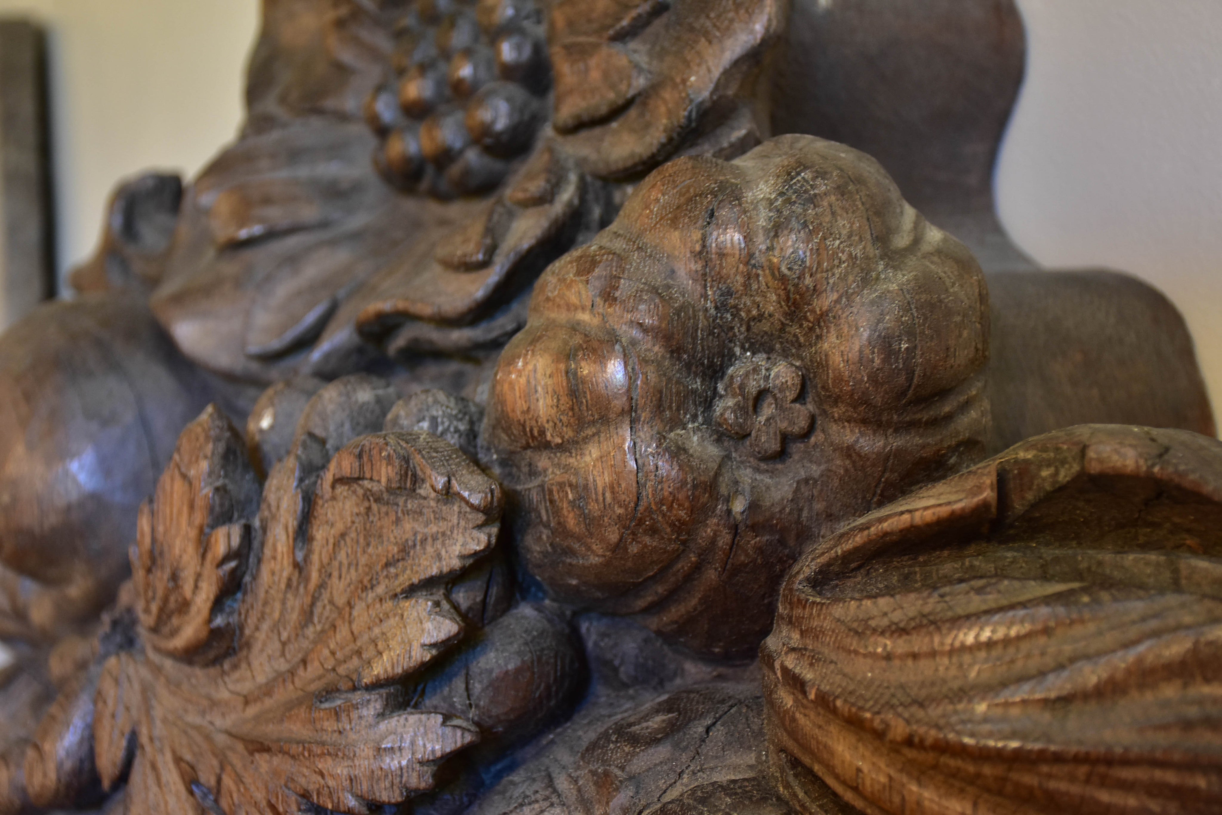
1. Tell me the width of the carved gourd near (x=734, y=386) in the real world. Round it. Spell it out.
Four inches.
2. Tell me the distance between the camera and the carved gourd near (x=734, y=386). Round it. Spell it out.
Nine inches.
3. Planning a pinch grasp: is the small carved flower near (x=764, y=405) narrower than the 2 inches finger gap? (Y/N)
Y.
